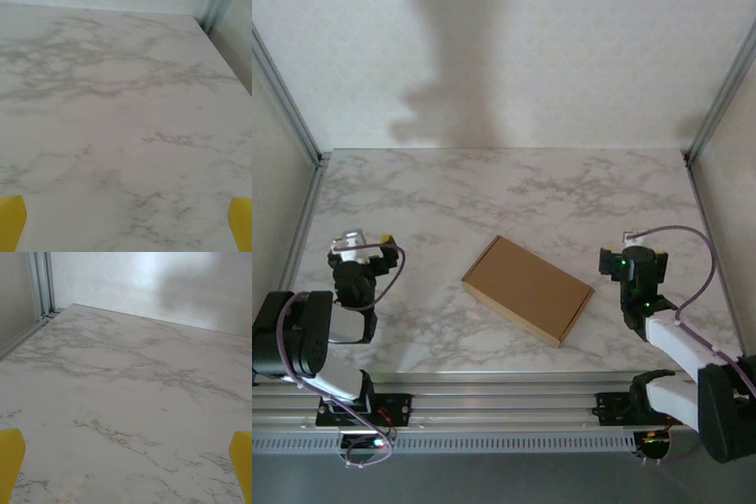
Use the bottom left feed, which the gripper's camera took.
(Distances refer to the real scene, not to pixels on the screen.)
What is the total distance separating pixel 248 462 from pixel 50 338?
13.68 inches

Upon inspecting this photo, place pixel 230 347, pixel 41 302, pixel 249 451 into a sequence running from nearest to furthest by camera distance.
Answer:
pixel 249 451 < pixel 230 347 < pixel 41 302

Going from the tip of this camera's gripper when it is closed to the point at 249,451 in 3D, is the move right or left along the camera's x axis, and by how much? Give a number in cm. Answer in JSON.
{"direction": "right", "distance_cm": 4.9}

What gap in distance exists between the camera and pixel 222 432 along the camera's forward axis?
24.2cm

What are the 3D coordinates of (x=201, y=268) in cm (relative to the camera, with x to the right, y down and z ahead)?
(14.7, -21.3, 39.7)

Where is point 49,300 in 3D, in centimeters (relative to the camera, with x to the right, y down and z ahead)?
(-18.4, -18.5, 48.7)

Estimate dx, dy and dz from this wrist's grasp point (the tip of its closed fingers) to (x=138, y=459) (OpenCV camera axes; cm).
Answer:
(1.2, 5.1, 10.8)

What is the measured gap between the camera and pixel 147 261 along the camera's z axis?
1.340 feet

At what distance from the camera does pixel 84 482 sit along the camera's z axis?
0.180 meters

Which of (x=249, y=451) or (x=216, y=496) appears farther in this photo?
(x=216, y=496)

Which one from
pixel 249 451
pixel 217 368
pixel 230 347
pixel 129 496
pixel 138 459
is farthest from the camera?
pixel 230 347

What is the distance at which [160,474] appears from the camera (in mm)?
193

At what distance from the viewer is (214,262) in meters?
0.387

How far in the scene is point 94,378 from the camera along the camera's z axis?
29.1 centimetres

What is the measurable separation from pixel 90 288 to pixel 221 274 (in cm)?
27.8

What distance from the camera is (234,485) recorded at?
19.3 centimetres

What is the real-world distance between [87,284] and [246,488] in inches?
18.81

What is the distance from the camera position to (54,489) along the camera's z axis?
6.80 inches

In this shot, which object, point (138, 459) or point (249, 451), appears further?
point (138, 459)

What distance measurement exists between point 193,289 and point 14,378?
37.4cm

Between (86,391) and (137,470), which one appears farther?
(86,391)

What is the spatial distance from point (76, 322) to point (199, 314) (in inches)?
10.51

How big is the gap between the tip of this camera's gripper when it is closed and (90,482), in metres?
0.111

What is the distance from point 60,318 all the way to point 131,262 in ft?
0.605

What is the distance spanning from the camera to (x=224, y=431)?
0.243 m

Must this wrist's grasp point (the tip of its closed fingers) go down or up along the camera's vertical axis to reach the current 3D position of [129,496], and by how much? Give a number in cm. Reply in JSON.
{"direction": "down", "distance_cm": 7.2}

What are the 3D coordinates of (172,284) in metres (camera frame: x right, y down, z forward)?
(0.097, -0.194, 0.426)
